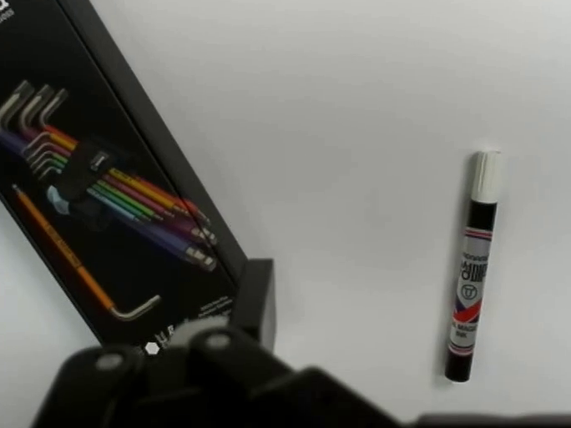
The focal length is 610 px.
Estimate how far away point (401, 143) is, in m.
0.351
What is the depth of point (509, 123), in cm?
34.3
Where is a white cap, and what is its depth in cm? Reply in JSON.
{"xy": [486, 190], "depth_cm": 34.2}
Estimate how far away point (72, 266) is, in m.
0.354
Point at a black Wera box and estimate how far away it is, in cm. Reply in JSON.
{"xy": [0, 36], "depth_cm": 31.9}
